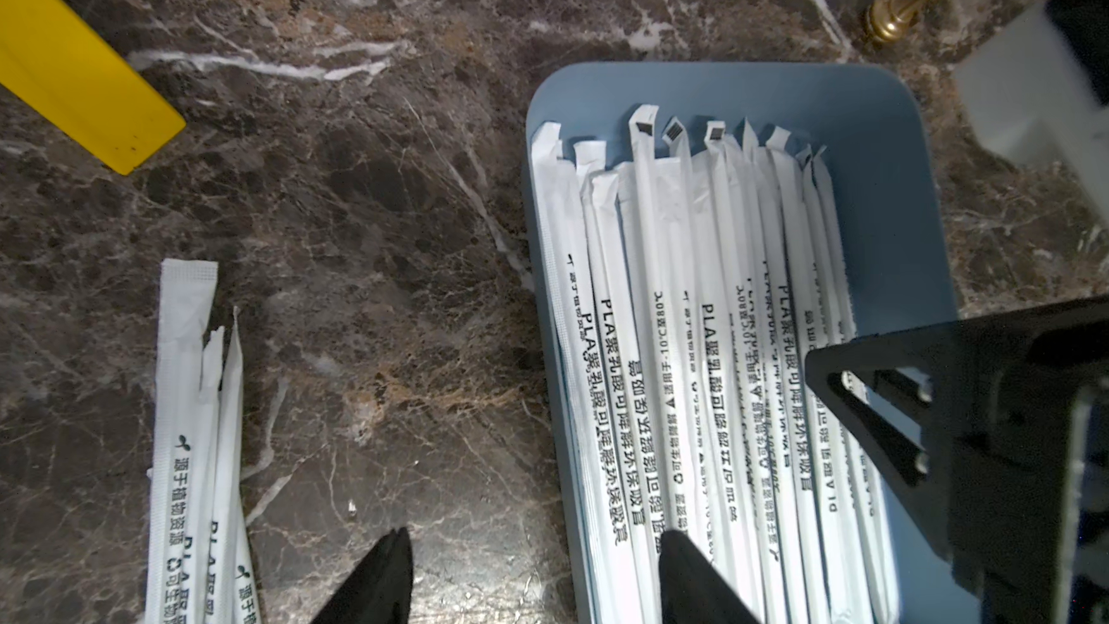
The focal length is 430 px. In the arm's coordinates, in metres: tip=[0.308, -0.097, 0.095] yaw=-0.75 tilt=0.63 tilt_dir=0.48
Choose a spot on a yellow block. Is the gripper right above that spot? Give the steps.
Yellow block: pixel (23, 17)
Spot straight below the gripper: (478, 464)
Error right in the image ≈ -0.140 m
Error up in the image ≈ 0.134 m
Image right, in the arm's axes = (cos(yaw), sin(yaw)) = (cos(-0.75), sin(-0.75)) = (0.732, -0.682)
Image up, in the arm's axes = (-sin(yaw), cos(yaw)) = (0.682, 0.732)
Move = error right · image right + error up · image up = -0.140 · (0.732, -0.682) + 0.134 · (0.682, 0.732) = (-0.011, 0.194) m
Target = tip + move = (0.308, -0.097) + (-0.011, 0.194) = (0.297, 0.097) m
Distance to move = √((-0.011)² + 0.194²) = 0.194 m
Lined up (within 0.02 m)? 0.194 ≥ 0.02, so no
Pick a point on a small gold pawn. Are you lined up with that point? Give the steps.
Small gold pawn: pixel (892, 14)
Spot straight below the gripper: (478, 464)
Error right in the image ≈ 0.225 m
Error up in the image ≈ 0.216 m
Image right, in the arm's axes = (cos(yaw), sin(yaw)) = (cos(-0.75), sin(-0.75)) = (0.732, -0.682)
Image up, in the arm's axes = (-sin(yaw), cos(yaw)) = (0.682, 0.732)
Move = error right · image right + error up · image up = 0.225 · (0.732, -0.682) + 0.216 · (0.682, 0.732) = (0.312, 0.005) m
Target = tip + move = (0.308, -0.097) + (0.312, 0.005) = (0.620, -0.092) m
Distance to move = √(0.312² + 0.005²) = 0.312 m
Lined up (within 0.02 m)? 0.312 ≥ 0.02, so no
